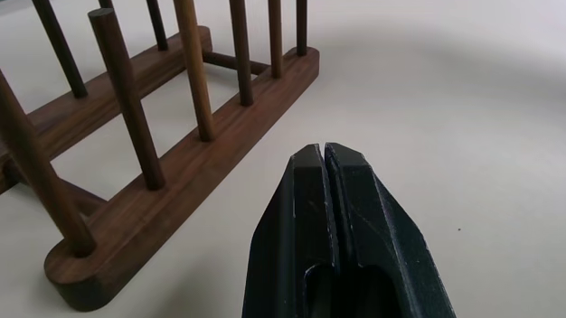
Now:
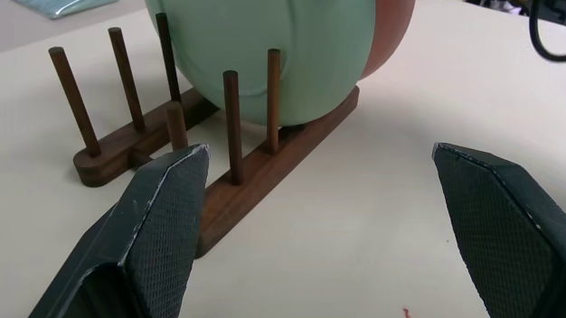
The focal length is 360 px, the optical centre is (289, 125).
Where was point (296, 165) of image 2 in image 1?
[246, 153]
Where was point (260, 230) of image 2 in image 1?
[196, 251]
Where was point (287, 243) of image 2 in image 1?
[236, 265]
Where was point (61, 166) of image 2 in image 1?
out of view
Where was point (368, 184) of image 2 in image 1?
hidden
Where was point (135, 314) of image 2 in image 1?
on the gripper
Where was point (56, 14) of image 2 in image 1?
out of view
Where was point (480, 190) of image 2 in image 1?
on the gripper
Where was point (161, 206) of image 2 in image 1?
on the gripper
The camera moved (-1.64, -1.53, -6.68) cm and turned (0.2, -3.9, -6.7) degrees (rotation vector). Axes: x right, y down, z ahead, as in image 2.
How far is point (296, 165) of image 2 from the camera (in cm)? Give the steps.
Same point in image 1: (246, 153)
Lens distortion: small
With the camera's turn undone = (246, 153) rotated by (-0.2, 3.9, 6.7) degrees = (268, 150)
Disparity in x = 268 - 296 = -28 px
Pixels from centre = 268 - 289 = -21 px
Depth = (focal length * move right - pixels from centre * move ahead) / disparity = (360 * (-1.64) - (-21) * (-6.68)) / (-28) = (-590.4 - 140.28) / (-28) = -730.68 / (-28) = 26.1 cm
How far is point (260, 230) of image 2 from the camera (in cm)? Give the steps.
Same point in image 1: (196, 251)
Lens distortion: small
With the camera's turn undone = (196, 251) rotated by (-0.2, 3.9, 6.7) degrees = (208, 240)
Disparity in x = 208 - 260 = -52 px
Pixels from centre = 208 - 289 = -81 px
Depth = (focal length * move right - pixels from centre * move ahead) / disparity = (360 * (-1.64) - (-81) * (-6.68)) / (-52) = (-590.4 - 541.08) / (-52) = -1131.48 / (-52) = 21.8 cm
